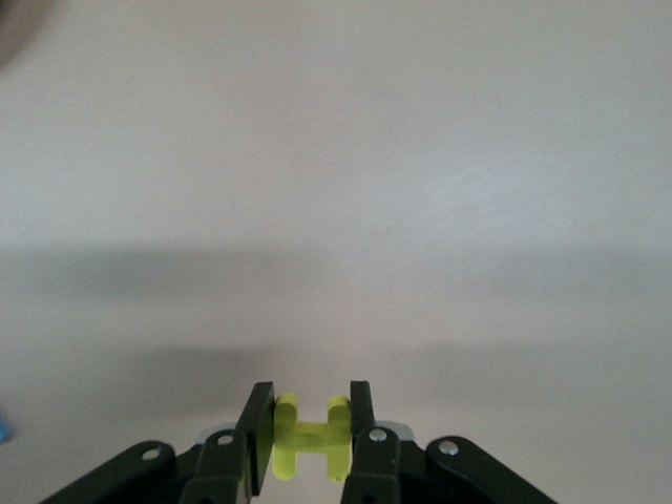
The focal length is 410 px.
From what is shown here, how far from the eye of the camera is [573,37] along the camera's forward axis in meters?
0.257

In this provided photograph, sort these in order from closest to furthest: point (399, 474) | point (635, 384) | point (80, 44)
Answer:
point (399, 474) < point (80, 44) < point (635, 384)

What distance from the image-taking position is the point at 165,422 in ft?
0.814

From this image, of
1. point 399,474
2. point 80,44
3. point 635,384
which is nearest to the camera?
point 399,474

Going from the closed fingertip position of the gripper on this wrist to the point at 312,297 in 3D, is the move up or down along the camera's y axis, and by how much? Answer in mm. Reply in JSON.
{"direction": "up", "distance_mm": 32}

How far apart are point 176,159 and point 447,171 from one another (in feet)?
0.546

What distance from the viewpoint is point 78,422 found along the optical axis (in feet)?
0.802

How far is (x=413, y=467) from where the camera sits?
10.9 centimetres

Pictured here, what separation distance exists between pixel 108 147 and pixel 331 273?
0.153 meters

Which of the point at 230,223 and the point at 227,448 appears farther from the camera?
the point at 230,223

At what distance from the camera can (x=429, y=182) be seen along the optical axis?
25.4cm

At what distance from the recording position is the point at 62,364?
243 millimetres

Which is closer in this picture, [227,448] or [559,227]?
[227,448]

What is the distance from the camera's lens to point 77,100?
0.782 feet

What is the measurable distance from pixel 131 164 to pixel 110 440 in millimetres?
169

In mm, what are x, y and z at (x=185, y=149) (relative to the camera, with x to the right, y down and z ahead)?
(-92, -63, 244)

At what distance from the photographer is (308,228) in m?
0.250

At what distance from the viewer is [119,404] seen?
246 mm

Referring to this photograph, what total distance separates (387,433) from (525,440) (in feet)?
0.644

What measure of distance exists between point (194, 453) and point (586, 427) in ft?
0.857

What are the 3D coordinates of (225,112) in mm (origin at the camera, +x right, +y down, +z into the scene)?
(-68, -85, 244)

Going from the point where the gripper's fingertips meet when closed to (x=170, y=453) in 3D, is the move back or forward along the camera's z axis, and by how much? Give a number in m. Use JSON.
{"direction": "back", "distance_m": 0.054}

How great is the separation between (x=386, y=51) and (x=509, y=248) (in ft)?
0.477

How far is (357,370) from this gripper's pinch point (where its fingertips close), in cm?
9.5

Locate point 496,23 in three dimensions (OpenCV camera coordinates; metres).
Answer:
(0.099, -0.145, 0.254)

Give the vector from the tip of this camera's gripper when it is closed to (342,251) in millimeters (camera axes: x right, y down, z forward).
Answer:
(14, -61, 88)
